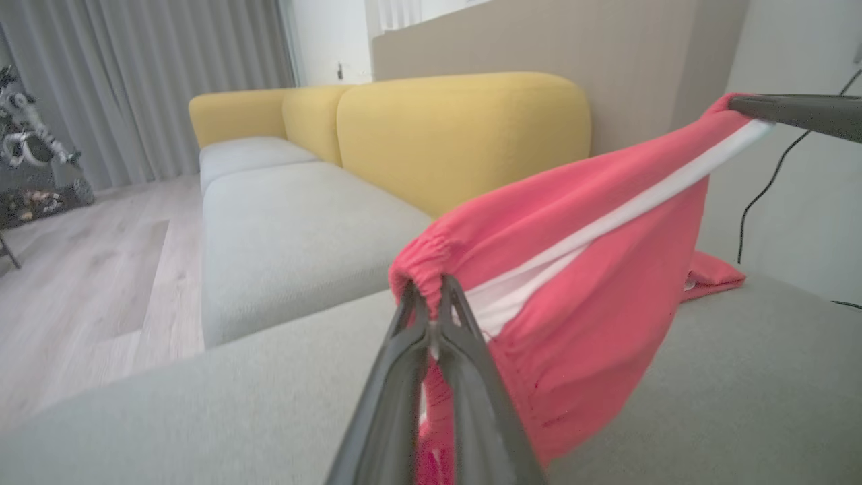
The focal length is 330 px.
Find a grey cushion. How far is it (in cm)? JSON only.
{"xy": [310, 231], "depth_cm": 76.7}
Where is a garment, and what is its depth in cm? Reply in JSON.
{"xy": [564, 250], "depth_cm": 14.8}
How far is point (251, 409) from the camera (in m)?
0.33
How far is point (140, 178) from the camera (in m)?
2.88
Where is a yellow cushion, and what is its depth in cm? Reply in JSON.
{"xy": [444, 137], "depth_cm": 83.2}
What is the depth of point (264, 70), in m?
3.10
